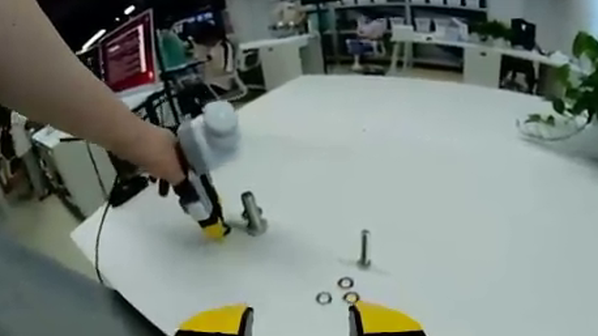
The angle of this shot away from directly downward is 60°.
